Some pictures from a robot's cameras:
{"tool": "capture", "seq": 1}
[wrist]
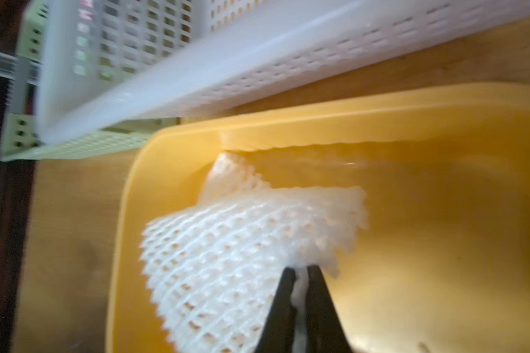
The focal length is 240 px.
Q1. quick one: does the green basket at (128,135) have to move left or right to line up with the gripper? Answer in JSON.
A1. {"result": "right"}

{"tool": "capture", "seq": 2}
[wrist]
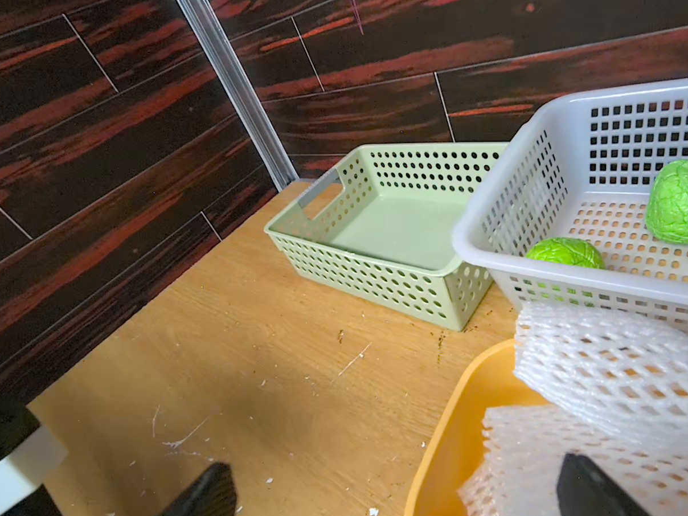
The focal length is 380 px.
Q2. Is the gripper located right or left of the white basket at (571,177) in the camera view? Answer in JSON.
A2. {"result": "left"}

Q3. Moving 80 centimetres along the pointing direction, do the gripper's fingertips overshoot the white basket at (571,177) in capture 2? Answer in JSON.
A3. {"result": true}

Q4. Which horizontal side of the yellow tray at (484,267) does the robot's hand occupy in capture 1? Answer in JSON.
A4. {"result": "left"}

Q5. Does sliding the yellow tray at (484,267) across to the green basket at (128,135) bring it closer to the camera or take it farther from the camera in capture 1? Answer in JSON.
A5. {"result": "farther"}

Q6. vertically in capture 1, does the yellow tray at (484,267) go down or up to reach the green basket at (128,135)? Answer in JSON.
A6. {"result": "up"}

